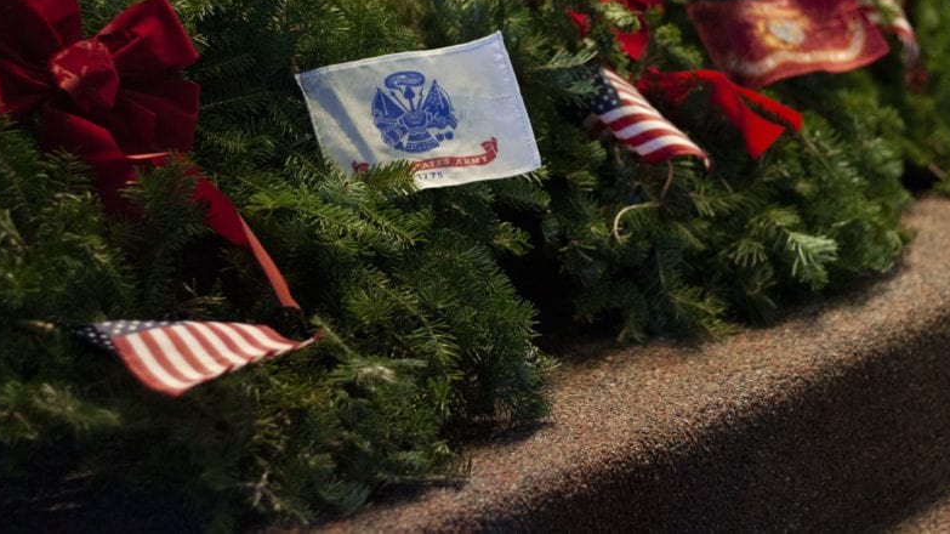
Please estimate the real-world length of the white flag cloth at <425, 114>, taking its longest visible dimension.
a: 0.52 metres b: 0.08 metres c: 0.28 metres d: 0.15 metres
d: 0.15 metres
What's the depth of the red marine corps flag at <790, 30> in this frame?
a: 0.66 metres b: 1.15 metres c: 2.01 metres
c: 2.01 metres
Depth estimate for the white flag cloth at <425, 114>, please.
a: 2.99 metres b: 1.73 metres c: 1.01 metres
b: 1.73 metres
